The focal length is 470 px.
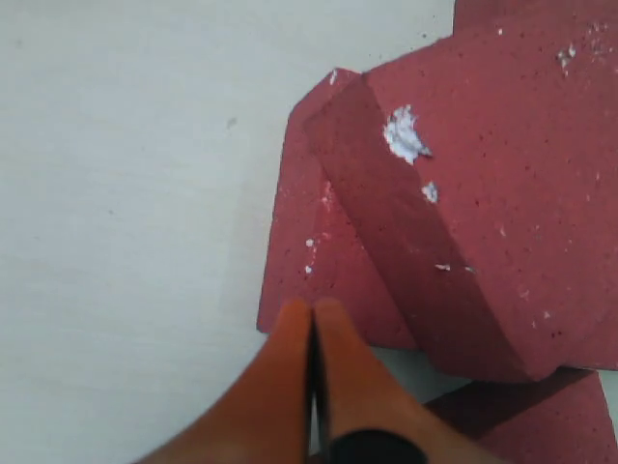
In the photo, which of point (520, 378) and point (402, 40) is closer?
point (520, 378)

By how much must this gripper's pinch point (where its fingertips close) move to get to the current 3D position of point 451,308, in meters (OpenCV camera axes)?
(0.049, 0.003, 0.048)

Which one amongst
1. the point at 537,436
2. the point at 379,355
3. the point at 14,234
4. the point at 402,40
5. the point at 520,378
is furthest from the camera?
the point at 402,40

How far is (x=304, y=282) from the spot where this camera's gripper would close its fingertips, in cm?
6.5

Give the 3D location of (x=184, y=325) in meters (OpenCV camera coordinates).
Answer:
(-0.053, 0.049, 0.204)

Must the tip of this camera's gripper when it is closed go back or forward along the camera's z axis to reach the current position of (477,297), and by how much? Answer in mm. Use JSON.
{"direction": "forward", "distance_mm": 35}

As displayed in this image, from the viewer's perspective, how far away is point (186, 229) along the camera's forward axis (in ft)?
0.700

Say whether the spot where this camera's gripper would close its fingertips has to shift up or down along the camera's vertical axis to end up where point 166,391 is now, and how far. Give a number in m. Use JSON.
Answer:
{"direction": "down", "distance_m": 0.042}

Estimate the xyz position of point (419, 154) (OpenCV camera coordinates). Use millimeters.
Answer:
(36, -18, 154)

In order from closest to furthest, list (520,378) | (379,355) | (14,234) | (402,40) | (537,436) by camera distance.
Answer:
(520,378), (14,234), (537,436), (379,355), (402,40)

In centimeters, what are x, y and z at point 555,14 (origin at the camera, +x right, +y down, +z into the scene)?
(10.4, -8.2, 20.1)

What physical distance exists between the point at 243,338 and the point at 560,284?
13.0 cm

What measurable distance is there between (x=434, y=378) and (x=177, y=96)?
0.635 feet

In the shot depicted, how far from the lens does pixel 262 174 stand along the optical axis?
0.770 feet

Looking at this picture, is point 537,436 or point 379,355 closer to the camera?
point 537,436

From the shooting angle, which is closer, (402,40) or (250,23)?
(250,23)

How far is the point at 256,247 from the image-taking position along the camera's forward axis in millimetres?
226

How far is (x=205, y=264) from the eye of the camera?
0.213m

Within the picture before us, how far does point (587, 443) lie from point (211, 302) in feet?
0.600

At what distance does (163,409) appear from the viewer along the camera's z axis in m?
0.194

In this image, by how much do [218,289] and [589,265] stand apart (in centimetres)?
14.9

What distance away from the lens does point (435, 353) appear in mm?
188

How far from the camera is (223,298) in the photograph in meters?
0.214

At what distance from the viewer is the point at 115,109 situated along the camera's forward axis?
211 millimetres

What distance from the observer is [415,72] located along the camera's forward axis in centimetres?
16.0

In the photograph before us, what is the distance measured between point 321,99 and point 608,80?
0.124 metres

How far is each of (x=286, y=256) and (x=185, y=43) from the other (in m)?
0.115
